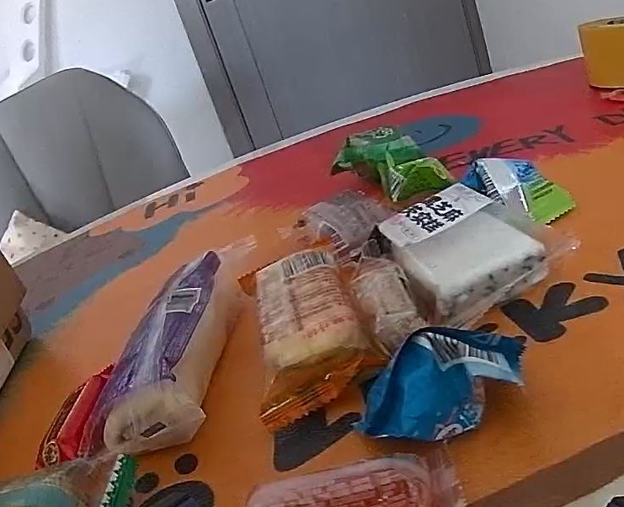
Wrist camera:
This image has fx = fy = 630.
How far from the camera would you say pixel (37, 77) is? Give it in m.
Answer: 1.732
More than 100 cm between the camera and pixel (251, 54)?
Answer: yep
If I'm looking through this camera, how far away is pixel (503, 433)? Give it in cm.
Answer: 18.5
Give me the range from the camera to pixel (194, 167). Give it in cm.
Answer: 201.5
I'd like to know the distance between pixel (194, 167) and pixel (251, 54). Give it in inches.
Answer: 15.9
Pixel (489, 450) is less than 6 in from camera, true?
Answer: nope
